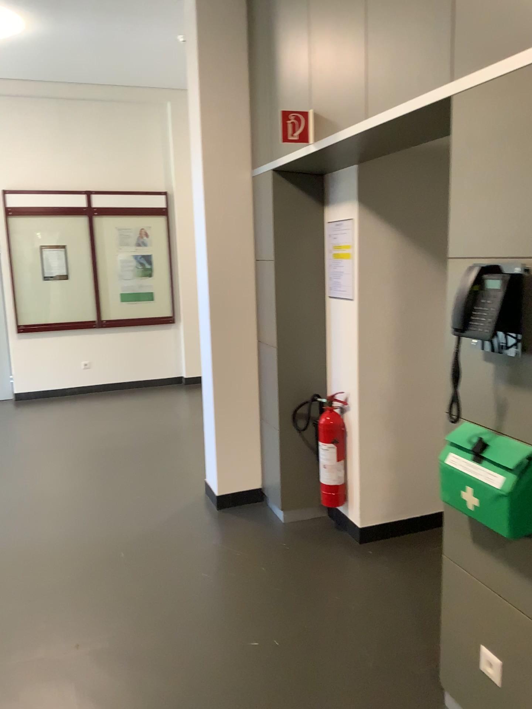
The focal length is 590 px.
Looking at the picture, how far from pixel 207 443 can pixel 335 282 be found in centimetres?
135

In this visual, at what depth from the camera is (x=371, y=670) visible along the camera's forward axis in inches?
90.8

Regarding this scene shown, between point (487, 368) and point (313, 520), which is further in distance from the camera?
point (313, 520)

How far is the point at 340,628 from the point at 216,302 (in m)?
2.02

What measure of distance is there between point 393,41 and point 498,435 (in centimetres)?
141

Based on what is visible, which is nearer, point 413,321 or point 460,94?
point 460,94

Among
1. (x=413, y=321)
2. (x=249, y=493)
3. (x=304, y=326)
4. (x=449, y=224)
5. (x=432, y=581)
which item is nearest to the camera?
(x=449, y=224)

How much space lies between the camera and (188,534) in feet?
11.3

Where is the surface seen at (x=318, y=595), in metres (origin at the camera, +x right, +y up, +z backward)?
(0.26, -1.19, -2.81)

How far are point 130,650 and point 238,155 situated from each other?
267 cm

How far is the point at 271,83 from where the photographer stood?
320 cm

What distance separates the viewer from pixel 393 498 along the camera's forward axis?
11.0 ft

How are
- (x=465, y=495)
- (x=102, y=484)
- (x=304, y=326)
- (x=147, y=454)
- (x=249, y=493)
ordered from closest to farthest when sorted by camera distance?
1. (x=465, y=495)
2. (x=304, y=326)
3. (x=249, y=493)
4. (x=102, y=484)
5. (x=147, y=454)

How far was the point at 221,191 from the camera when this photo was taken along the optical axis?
3576 mm

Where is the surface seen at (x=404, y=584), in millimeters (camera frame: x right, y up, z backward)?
(682, -1161, -2879)

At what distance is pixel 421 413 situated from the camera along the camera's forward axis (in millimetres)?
3330

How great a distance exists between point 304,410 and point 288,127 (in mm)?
1600

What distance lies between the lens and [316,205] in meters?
3.33

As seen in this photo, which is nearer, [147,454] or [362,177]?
[362,177]

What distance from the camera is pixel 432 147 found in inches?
117

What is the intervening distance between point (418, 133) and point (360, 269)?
87 cm

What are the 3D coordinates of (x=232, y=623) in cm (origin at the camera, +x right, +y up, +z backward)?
(-14, -123, -261)

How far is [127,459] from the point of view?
4.71m
